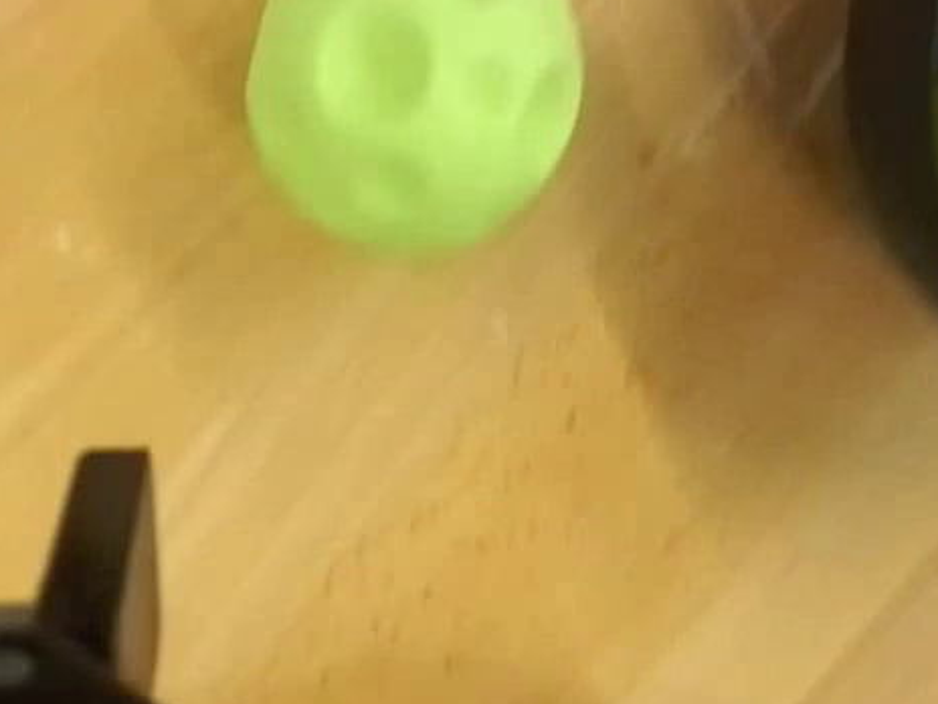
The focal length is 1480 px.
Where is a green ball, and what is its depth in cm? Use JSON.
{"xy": [413, 75], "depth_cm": 25.1}
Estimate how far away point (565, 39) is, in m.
0.261
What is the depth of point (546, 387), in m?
0.339
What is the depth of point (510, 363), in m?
0.336
